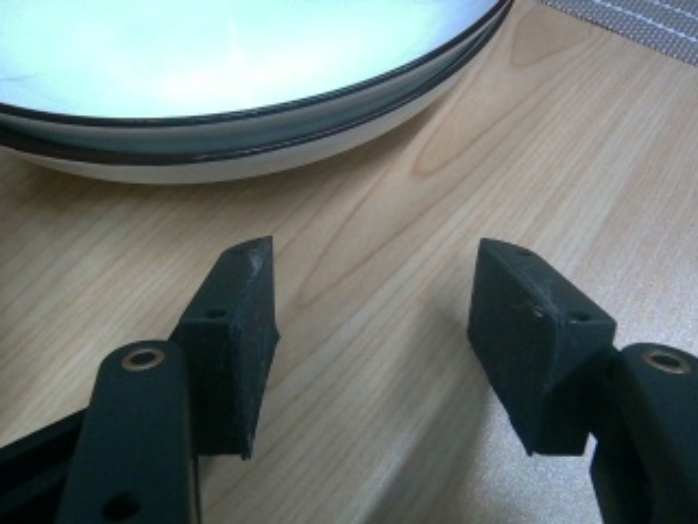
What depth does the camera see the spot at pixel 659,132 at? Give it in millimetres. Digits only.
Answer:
144
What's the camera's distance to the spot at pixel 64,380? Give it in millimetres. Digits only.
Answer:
100
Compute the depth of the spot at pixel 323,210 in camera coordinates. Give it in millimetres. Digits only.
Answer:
125
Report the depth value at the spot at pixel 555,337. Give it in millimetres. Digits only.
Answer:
69
